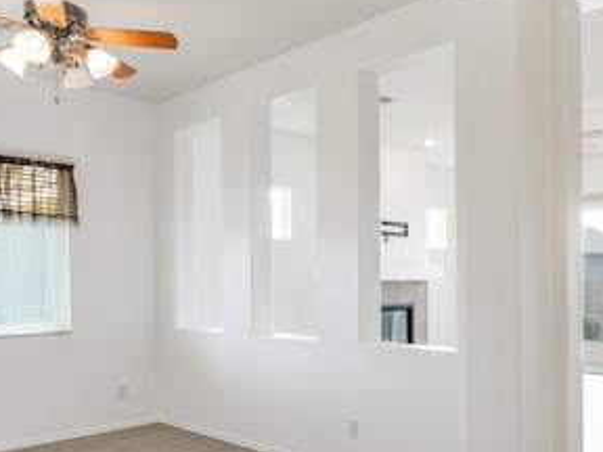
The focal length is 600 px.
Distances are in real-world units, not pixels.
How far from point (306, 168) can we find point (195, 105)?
1.71m

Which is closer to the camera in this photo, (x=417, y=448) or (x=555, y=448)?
(x=555, y=448)

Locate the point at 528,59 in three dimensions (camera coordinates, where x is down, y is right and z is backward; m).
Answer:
(-0.74, 1.01, -2.61)

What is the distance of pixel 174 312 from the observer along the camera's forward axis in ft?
17.8

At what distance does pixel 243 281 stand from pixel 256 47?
1.64 meters

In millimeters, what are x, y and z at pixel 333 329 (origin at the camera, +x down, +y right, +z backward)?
(657, 215, -3794)

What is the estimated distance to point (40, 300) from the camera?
523 centimetres

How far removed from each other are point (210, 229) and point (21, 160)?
1528 millimetres

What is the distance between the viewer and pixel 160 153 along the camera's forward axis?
573cm

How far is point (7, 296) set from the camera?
5.10m

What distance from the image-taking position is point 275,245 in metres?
6.30

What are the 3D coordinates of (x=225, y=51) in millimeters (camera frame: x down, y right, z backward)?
(-1163, -471, -4407)

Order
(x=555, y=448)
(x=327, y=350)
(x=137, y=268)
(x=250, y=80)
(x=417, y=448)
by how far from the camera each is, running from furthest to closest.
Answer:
(x=137, y=268)
(x=250, y=80)
(x=327, y=350)
(x=417, y=448)
(x=555, y=448)

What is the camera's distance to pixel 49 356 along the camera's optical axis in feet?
16.7

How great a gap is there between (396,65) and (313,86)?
0.69 meters

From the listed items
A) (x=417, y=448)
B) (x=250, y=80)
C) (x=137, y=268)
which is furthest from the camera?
(x=137, y=268)

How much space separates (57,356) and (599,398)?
4930mm

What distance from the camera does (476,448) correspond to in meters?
2.57

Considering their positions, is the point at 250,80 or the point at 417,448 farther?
the point at 250,80

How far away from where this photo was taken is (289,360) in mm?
4157

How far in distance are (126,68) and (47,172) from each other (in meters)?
1.85

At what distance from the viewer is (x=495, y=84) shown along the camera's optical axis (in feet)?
8.62

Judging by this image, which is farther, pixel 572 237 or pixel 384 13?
pixel 384 13
